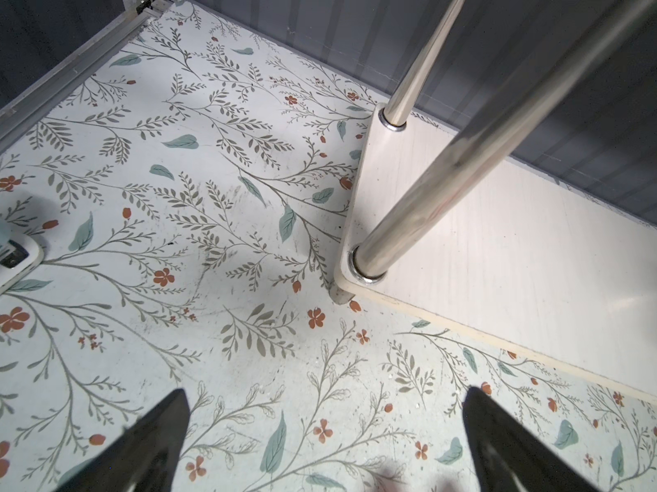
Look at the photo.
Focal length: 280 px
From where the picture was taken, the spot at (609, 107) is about 392 millimetres away.
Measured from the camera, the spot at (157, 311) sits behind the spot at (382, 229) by 47 millimetres.
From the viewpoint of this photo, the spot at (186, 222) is 244 millimetres away.
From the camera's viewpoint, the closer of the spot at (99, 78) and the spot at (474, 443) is the spot at (474, 443).
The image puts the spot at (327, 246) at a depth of 276 millimetres.
